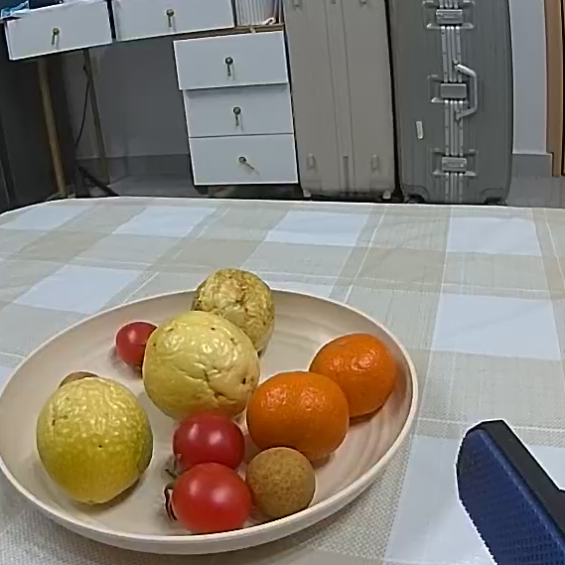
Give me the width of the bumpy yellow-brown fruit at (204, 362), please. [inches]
2.1

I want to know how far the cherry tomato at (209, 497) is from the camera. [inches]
8.8

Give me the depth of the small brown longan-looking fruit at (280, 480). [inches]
9.0

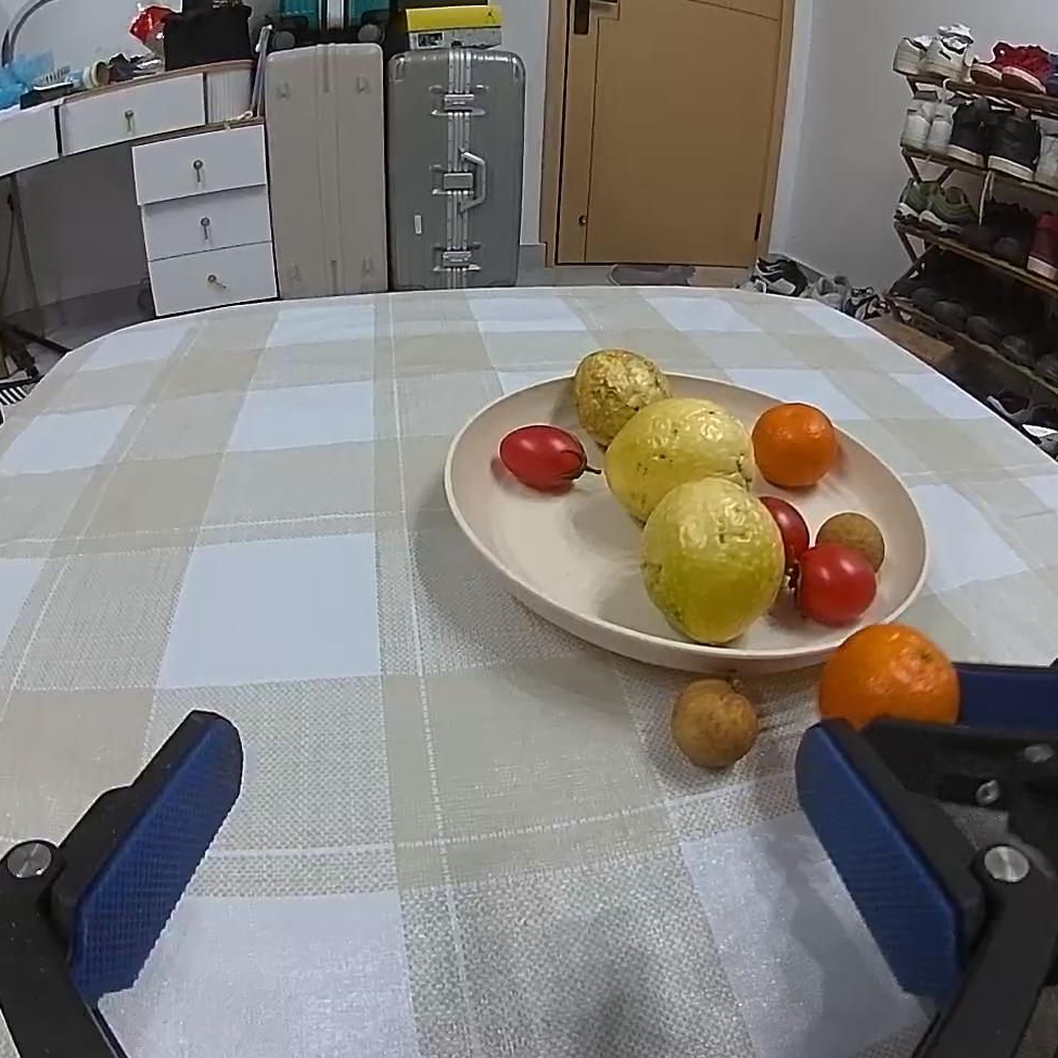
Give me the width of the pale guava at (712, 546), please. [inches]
2.2

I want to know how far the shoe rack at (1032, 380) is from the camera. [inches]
56.1

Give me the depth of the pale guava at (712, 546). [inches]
9.1

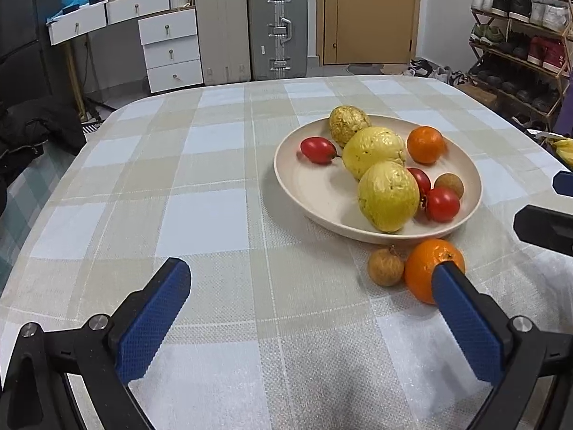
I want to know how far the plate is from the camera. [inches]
12.1

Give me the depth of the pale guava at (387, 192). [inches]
9.3

